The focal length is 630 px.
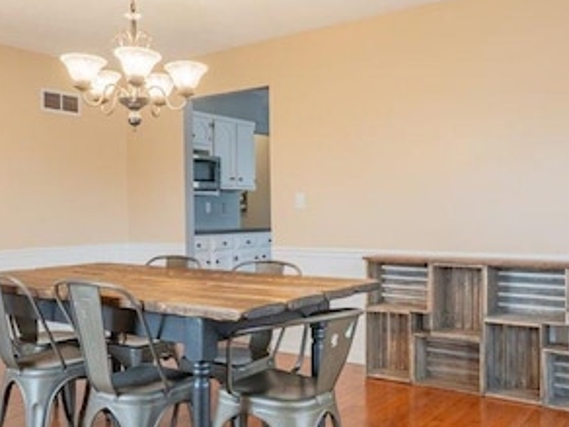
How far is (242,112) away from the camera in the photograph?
315 inches

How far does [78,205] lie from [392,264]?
2.95 metres

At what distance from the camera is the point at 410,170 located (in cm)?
445

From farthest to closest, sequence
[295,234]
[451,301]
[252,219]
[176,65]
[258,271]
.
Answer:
1. [252,219]
2. [295,234]
3. [451,301]
4. [258,271]
5. [176,65]

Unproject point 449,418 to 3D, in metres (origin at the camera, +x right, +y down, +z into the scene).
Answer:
(0.88, 1.09, 3.47)

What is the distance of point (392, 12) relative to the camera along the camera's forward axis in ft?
14.6

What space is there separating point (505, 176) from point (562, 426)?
150 centimetres

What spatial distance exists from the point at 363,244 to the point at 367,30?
62.1 inches

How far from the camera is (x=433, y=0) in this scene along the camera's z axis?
423 centimetres

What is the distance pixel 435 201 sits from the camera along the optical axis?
14.2 feet

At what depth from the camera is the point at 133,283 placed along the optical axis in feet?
9.44

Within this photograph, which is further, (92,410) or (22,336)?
(22,336)

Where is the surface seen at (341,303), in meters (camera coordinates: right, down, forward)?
(0.43, 0.67, 4.85)

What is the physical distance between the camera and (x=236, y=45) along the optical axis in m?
5.29

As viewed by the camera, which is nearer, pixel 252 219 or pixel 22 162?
pixel 22 162

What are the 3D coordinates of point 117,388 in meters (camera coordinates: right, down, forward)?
(-0.63, 0.65, 2.39)

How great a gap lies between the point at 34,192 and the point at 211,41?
198 cm

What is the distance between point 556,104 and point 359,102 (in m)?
1.37

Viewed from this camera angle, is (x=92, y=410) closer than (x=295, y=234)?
Yes

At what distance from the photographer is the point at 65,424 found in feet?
11.2

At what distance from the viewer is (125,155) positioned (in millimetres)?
6117

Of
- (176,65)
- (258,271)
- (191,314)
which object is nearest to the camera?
(191,314)

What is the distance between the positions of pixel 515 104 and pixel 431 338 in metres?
1.57
